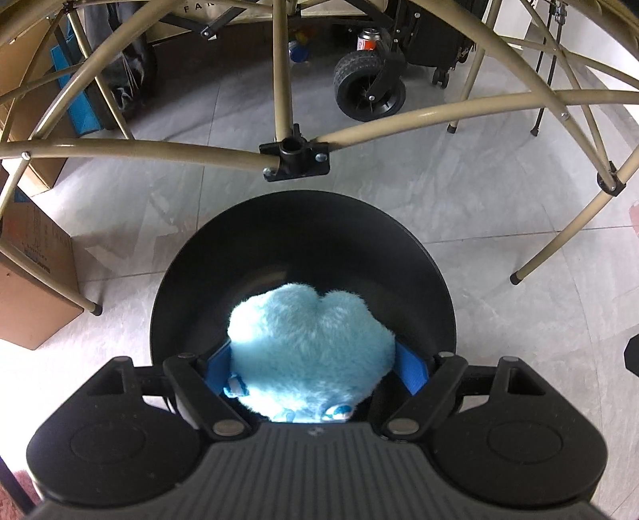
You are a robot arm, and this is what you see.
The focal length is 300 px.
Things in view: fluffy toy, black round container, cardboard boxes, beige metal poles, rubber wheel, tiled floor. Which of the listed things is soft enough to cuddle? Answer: Toy
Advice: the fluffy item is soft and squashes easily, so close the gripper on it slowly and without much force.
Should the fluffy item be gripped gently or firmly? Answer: Gently
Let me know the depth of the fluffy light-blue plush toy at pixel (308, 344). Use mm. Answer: It's about 116 millimeters away.
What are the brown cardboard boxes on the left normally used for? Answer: They are normally used for packing, storing or shipping things.
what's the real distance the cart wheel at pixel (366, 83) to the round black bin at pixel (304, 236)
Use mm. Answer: Just about 529 millimeters.
